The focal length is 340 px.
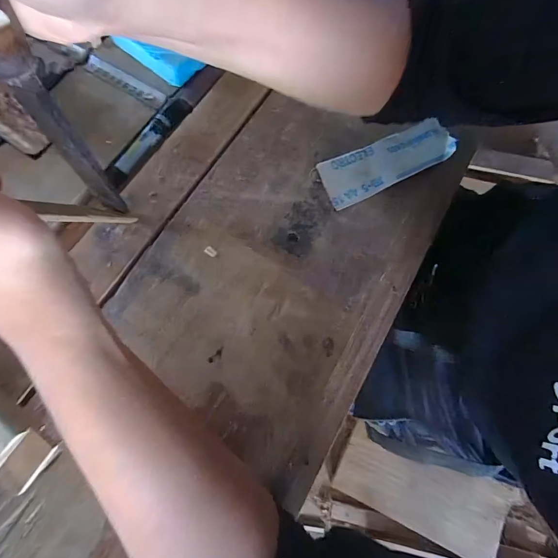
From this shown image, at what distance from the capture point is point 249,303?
0.307 metres

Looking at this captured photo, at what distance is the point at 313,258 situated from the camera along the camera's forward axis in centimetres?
32.1

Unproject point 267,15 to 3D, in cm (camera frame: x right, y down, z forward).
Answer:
(-0.6, -12.8, 15.5)

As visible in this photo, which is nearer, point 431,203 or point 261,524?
point 261,524

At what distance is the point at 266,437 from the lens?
28.0 centimetres

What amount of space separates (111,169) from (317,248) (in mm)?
224

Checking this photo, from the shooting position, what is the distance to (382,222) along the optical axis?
1.117ft

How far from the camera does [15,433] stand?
22.9cm

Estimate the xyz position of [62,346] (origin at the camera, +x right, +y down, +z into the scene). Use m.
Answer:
(-0.090, 0.028, 0.138)

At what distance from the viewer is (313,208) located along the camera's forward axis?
13.09 inches

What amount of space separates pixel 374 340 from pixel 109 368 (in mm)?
241

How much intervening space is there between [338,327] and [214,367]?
0.115 m

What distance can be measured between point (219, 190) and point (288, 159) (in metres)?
0.081

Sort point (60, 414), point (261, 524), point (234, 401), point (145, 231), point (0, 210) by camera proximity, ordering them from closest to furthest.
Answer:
point (0, 210), point (60, 414), point (261, 524), point (234, 401), point (145, 231)

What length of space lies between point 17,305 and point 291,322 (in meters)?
0.211

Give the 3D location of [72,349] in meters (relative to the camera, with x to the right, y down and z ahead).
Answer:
(-0.088, 0.030, 0.142)

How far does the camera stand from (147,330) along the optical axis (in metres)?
0.291

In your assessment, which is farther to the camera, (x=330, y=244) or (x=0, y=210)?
(x=330, y=244)

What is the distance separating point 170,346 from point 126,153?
206 millimetres

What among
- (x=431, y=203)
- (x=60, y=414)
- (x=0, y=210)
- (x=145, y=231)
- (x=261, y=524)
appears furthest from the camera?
(x=431, y=203)

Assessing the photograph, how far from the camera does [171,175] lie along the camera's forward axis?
13.06 inches

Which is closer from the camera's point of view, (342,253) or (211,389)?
(211,389)

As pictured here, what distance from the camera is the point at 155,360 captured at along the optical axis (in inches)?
11.22
